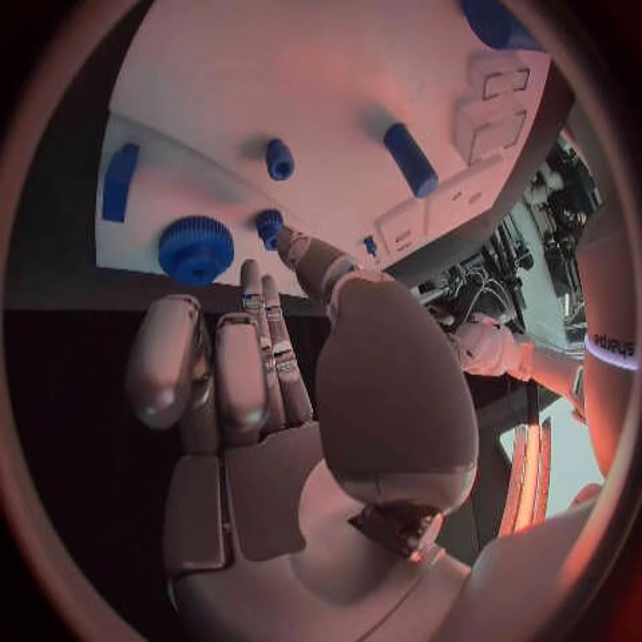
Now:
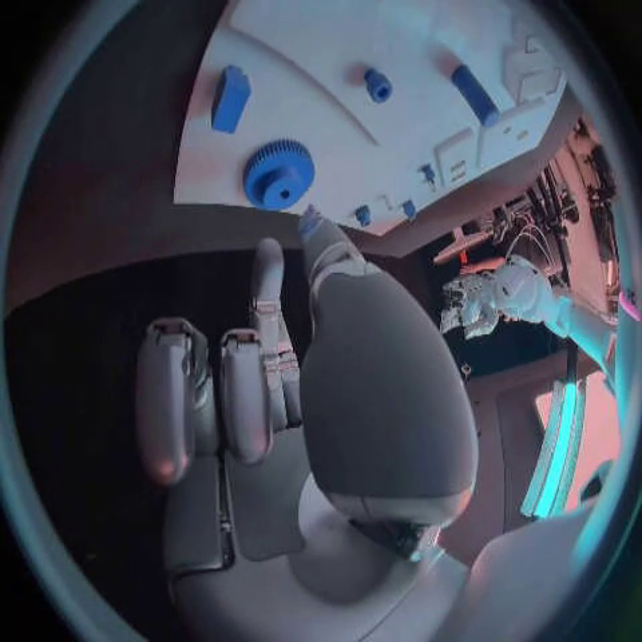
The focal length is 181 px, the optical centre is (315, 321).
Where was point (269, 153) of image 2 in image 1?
[182, 229]
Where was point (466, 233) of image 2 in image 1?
[422, 291]
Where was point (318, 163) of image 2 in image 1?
[237, 240]
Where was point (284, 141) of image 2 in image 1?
[195, 217]
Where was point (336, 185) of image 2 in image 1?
[264, 259]
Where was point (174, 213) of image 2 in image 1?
[100, 273]
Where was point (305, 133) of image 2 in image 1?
[217, 209]
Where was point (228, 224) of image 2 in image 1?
[155, 288]
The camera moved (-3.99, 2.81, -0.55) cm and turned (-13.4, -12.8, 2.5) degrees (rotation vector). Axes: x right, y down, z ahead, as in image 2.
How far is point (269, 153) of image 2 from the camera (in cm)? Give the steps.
Match in image 1: (182, 229)
Lens distortion: too large to triangulate
Estimated depth ≈ 10.6 cm
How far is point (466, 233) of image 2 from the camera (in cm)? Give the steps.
Match in image 1: (422, 291)
Lens distortion: too large to triangulate
Estimated depth ≈ 116.4 cm
